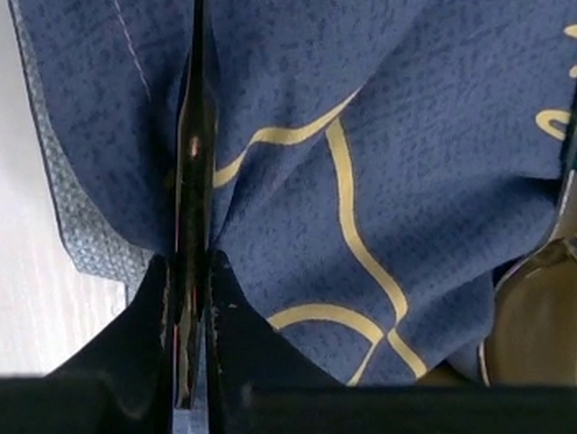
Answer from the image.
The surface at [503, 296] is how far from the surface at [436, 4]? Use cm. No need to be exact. 11 cm
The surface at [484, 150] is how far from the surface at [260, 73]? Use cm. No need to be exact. 8 cm
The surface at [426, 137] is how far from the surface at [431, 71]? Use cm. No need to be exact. 2 cm
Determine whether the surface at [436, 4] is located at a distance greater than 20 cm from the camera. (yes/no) No
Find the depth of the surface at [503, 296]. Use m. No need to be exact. 0.23 m
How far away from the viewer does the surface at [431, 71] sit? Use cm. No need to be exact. 17 cm
